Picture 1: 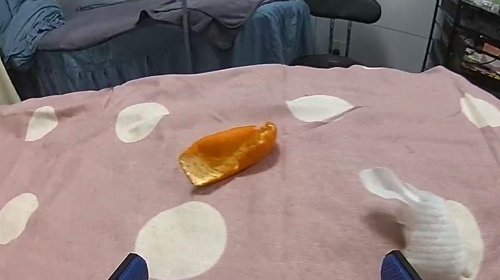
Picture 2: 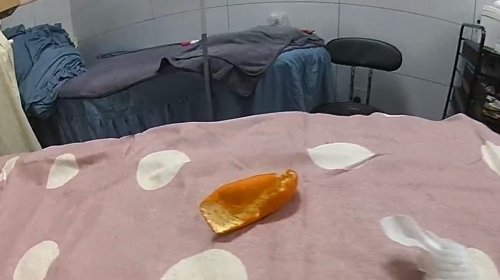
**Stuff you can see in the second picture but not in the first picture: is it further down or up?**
Up.

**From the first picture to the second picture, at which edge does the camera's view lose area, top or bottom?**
Bottom.

